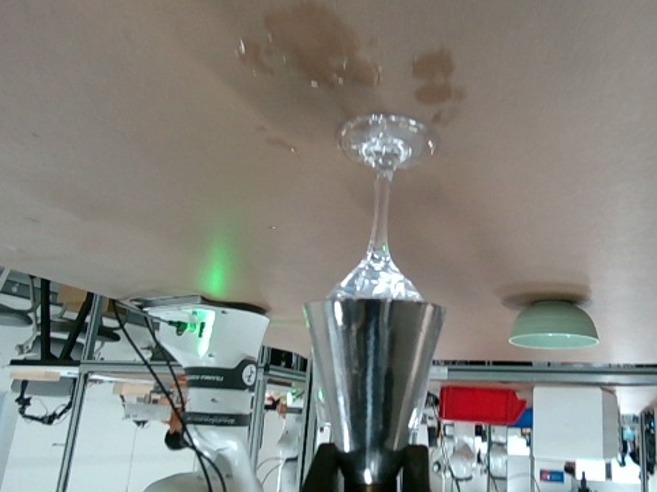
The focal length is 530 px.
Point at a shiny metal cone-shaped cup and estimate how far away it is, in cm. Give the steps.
Position in the image: (374, 344)
Opposite edges: (374, 299), (374, 483)
Apparent size = 483 - 299 = 184 px
Real size ≈ 4.8 cm
Depth = focal length · real size / apparent size = 530 · 4.8 / 184 = 13.8 cm
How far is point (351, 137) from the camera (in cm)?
36.2
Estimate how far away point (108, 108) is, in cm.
34.4
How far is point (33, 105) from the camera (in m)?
0.344
